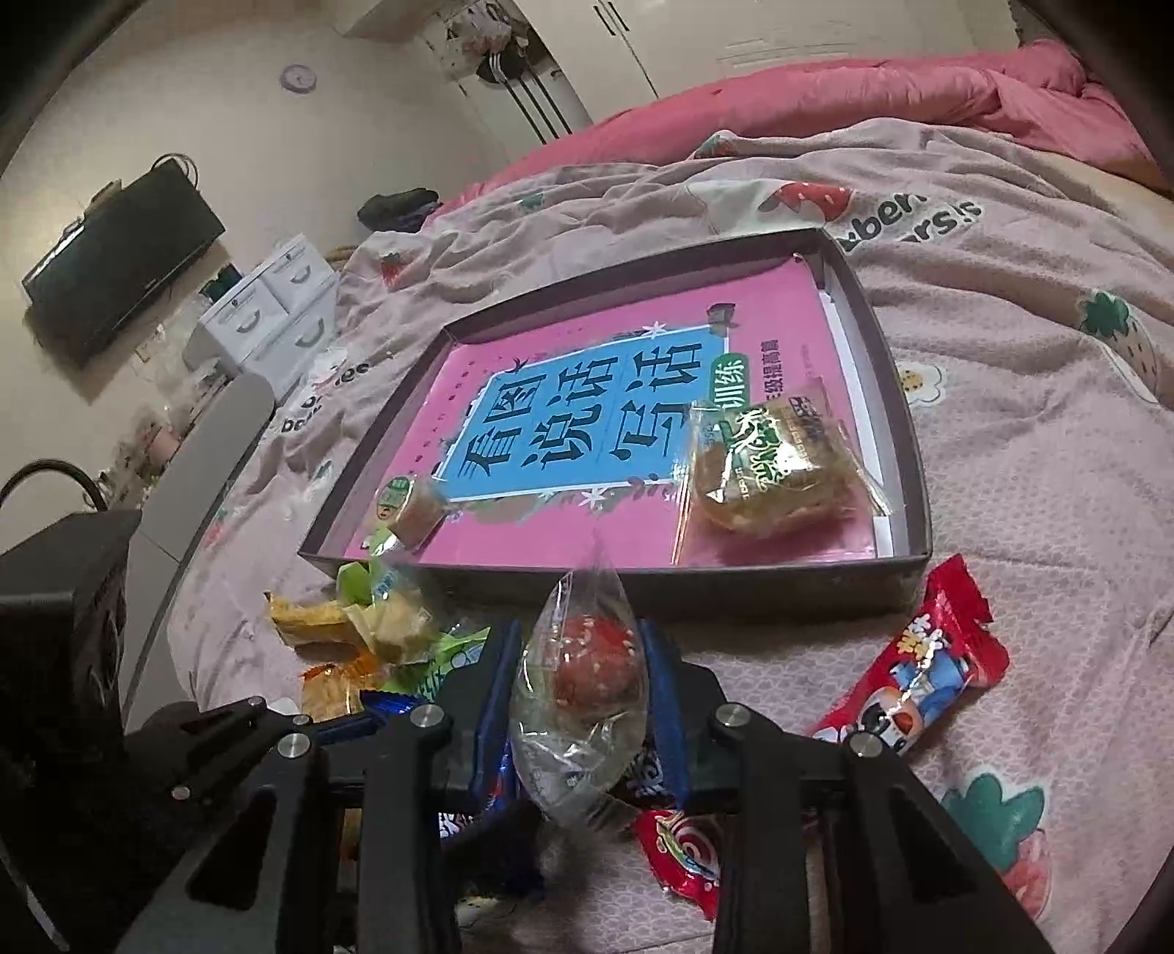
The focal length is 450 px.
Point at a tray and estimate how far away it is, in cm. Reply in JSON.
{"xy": [544, 409], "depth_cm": 25.3}
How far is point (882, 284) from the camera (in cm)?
18.7
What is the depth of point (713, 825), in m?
0.088
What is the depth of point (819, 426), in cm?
12.9
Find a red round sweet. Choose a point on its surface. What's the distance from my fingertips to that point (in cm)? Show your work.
Where the fingertips would meet: at (585, 637), depth: about 12.9 cm
Red round sweet: at (596, 677), depth: about 9.9 cm
Ahead = object depth - fingertip depth = 9.9 - 12.9 = -3.0 cm
Right of the fingertips: about 0.2 cm
Down from the fingertips: about 0.1 cm
Distance = sqrt(ahead^2 + right^2 + down^2) = sqrt((-3.0)^2 + 0.2^2 + 0.1^2) = 3.0 cm
